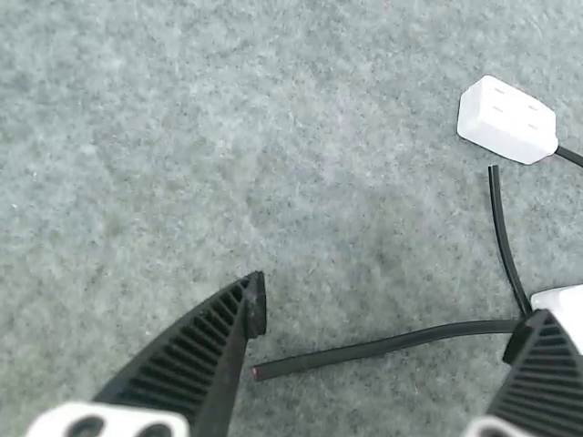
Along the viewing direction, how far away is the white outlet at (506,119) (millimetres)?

206 millimetres

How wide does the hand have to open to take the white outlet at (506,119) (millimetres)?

33 millimetres

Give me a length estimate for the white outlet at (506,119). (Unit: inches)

2.1 inches

